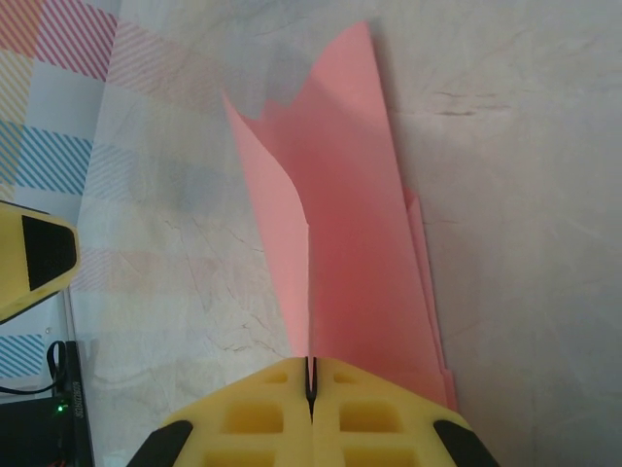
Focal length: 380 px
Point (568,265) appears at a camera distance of 7.0 cm.
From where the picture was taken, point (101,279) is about 37.4 cm away.
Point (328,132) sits 12.4 cm from the camera.
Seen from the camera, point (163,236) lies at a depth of 24.3 cm.
